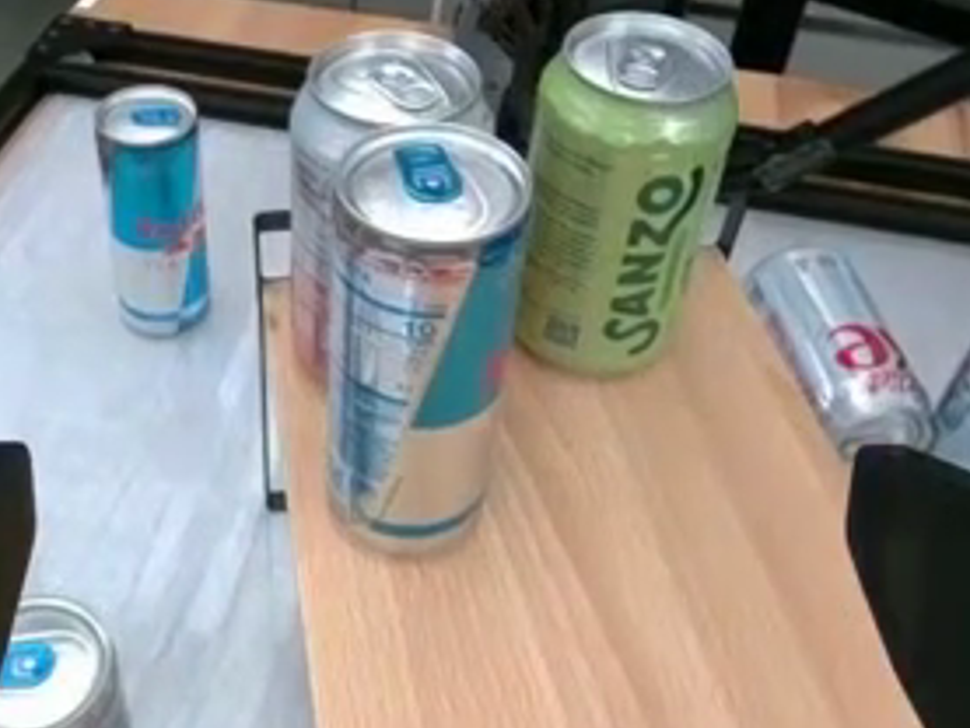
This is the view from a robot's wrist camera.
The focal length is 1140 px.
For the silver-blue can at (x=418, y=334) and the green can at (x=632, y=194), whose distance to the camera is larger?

The green can.

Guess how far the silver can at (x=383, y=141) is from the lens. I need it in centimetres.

Approximately 30.9 centimetres.

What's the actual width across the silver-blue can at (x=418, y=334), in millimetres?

Approximately 50 millimetres.

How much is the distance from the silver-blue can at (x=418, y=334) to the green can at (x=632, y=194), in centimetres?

Approximately 10.5 centimetres.

